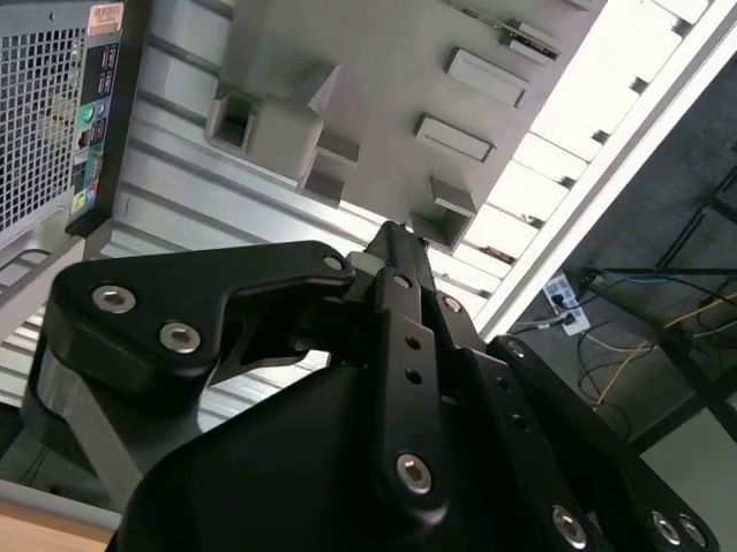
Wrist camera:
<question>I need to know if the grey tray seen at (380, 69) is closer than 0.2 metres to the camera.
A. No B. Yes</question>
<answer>A.</answer>
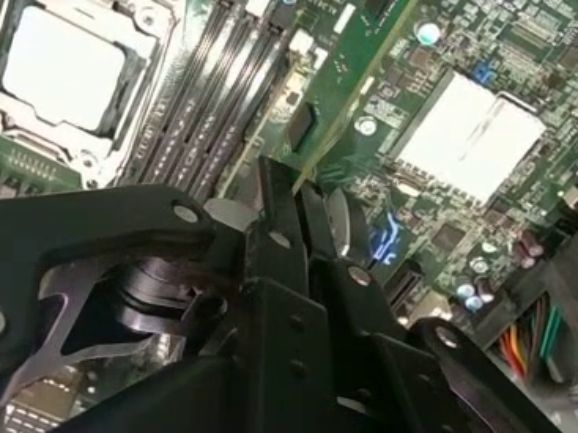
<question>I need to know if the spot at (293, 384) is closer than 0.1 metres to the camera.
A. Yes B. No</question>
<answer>A.</answer>
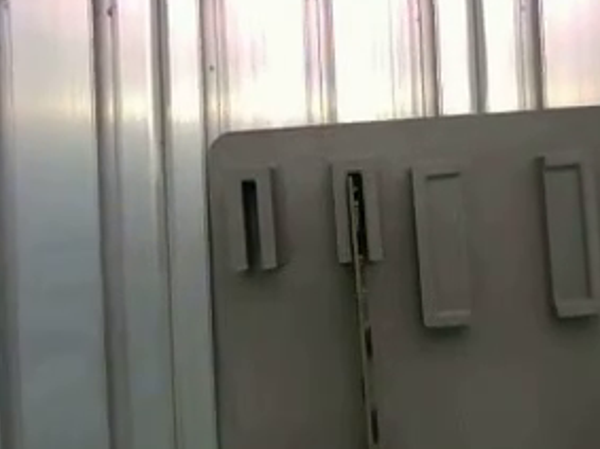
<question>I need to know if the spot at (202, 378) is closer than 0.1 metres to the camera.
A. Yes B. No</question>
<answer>B.</answer>
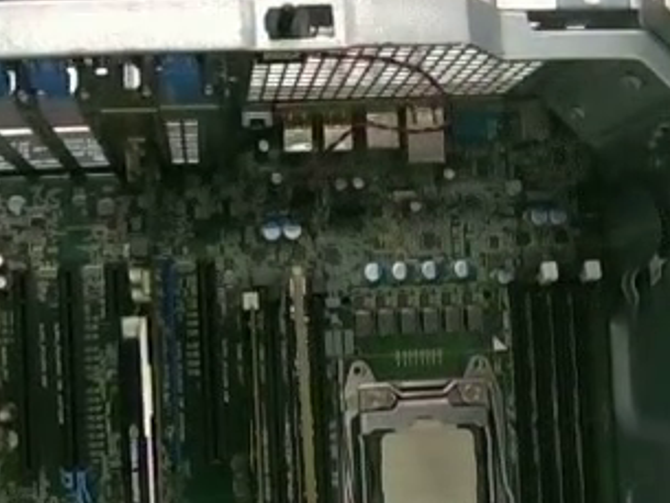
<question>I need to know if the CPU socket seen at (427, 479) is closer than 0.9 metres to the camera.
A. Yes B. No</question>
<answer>A.</answer>
